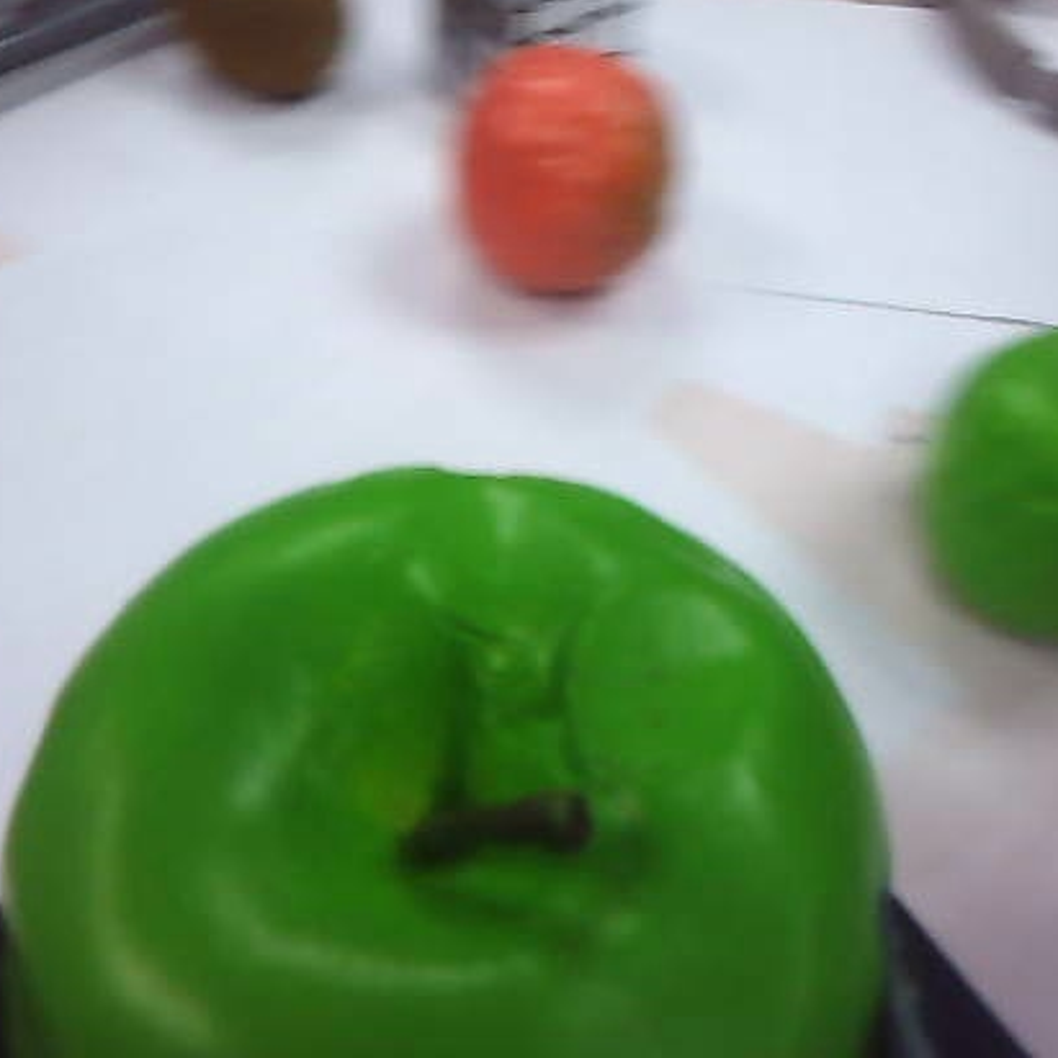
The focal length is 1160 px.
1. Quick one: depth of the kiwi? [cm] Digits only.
41.8
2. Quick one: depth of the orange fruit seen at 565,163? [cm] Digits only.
33.5
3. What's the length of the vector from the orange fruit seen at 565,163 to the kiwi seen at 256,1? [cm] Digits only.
15.8
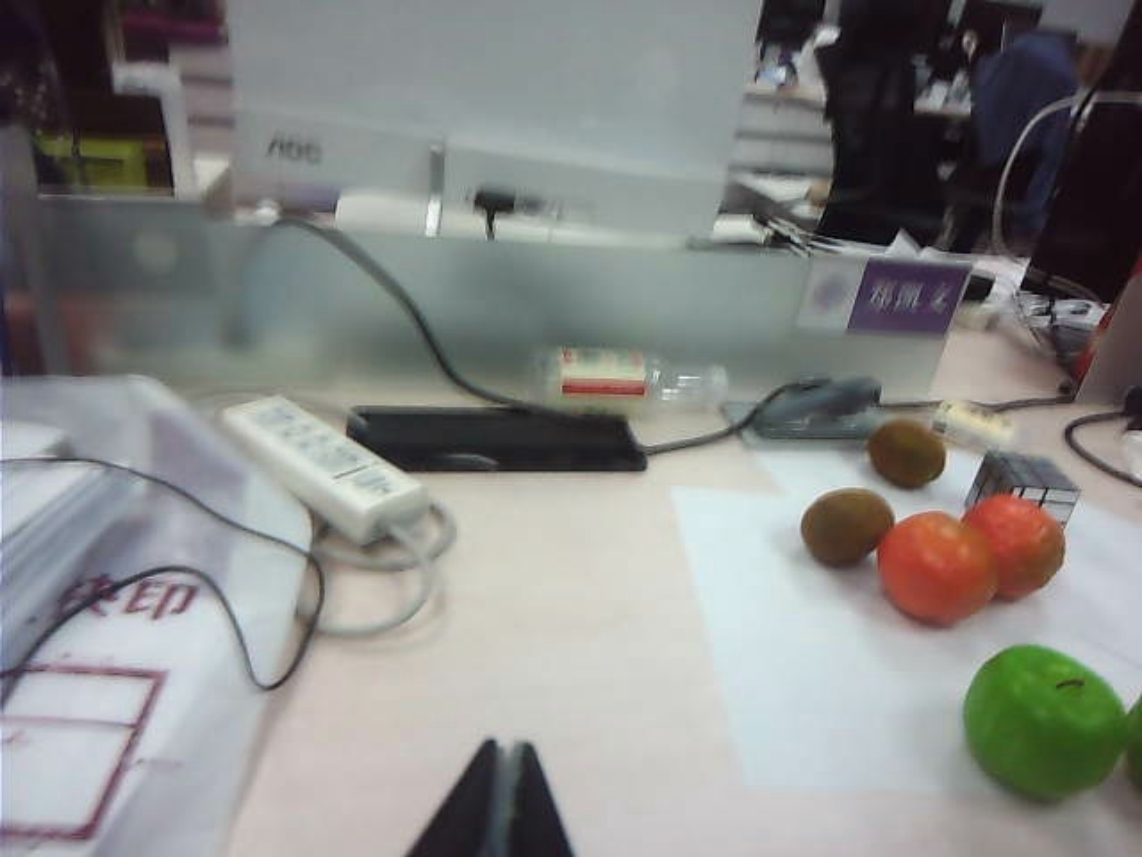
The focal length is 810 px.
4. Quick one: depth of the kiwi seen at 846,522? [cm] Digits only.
60.5
